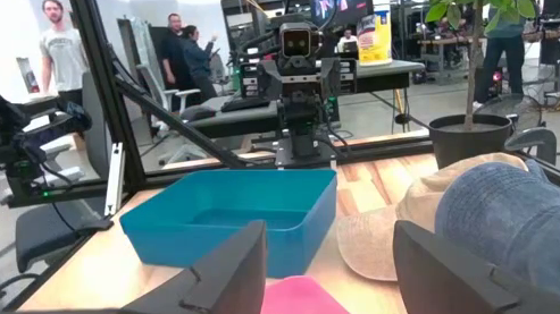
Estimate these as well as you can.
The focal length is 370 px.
Q: What depth does the camera see the surface at <384, 77> at in centimetres? Reply in plain English.
A: The distance between the lens and the surface at <384, 77> is 105.1 cm.
Q: depth of the surface at <442, 251>
I need it in centimetres. Reply in plain English.
A: The distance from the camera to the surface at <442, 251> is 8.0 cm.
Q: Report the depth value at the surface at <429, 240>. I need it in centimetres. Reply in plain English.
A: Along the camera's viewing axis, the surface at <429, 240> is 8.6 cm out.
Q: Please determine how far apart the surface at <384, 77> and the surface at <8, 166> are. I need it in centimetres. Reply in plain English.
A: Going straight from the surface at <384, 77> to the surface at <8, 166> covers 93.7 cm.
